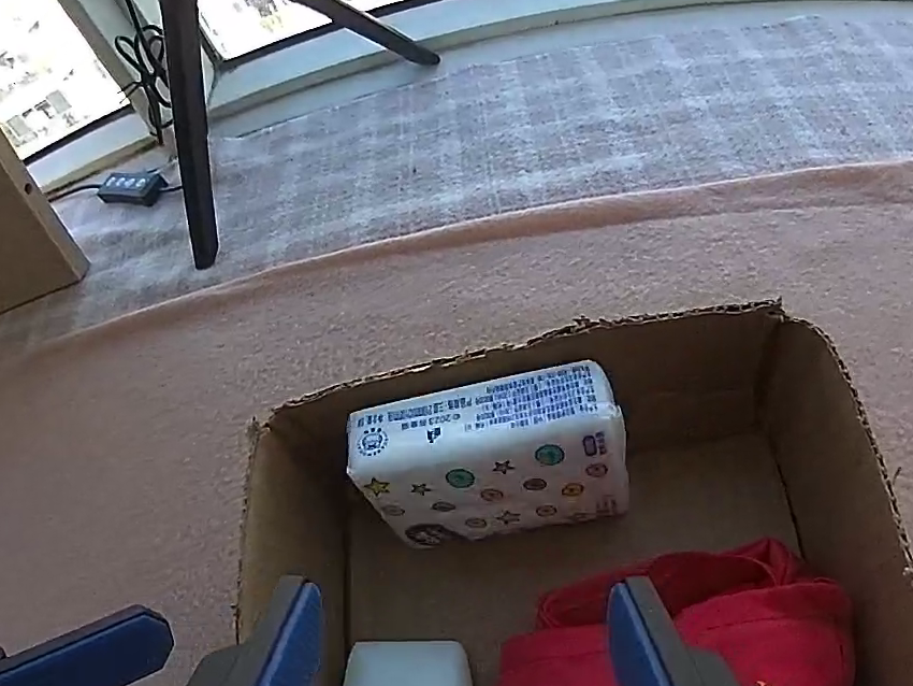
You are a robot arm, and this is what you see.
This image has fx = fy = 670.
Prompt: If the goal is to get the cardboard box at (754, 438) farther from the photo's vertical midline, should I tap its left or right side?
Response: Left

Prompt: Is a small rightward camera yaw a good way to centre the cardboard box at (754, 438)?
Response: Yes

